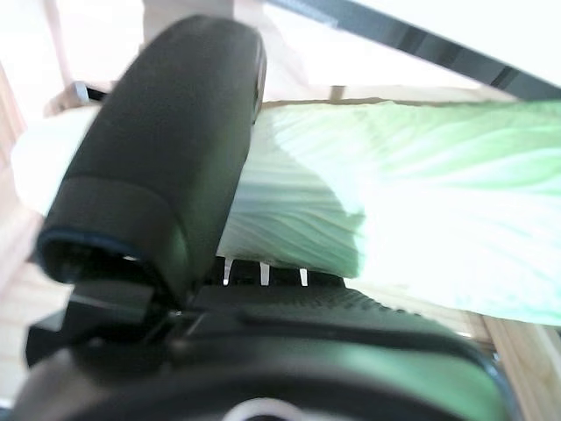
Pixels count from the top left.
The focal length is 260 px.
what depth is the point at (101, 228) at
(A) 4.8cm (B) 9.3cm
A
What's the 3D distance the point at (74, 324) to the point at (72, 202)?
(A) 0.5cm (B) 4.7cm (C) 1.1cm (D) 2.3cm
D
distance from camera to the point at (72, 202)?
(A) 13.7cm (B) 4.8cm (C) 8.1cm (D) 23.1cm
B
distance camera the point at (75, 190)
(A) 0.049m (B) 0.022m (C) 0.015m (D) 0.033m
A
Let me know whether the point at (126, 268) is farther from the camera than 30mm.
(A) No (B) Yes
B
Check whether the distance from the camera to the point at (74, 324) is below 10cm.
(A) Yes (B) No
A
